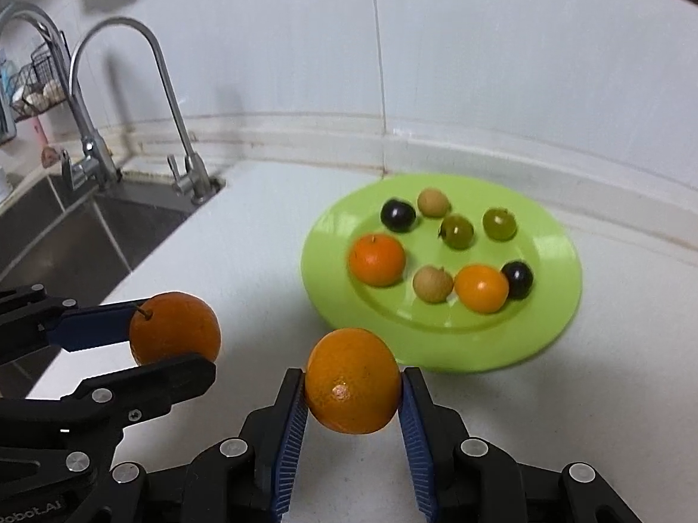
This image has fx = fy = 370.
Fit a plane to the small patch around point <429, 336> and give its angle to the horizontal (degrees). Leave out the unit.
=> 20
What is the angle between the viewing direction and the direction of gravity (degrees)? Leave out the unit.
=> 48
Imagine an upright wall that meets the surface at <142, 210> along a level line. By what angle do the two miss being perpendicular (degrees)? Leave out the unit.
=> 1
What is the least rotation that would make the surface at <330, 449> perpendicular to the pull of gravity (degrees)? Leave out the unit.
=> 0
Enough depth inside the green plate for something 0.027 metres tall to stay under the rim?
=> no
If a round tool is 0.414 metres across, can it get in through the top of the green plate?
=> no
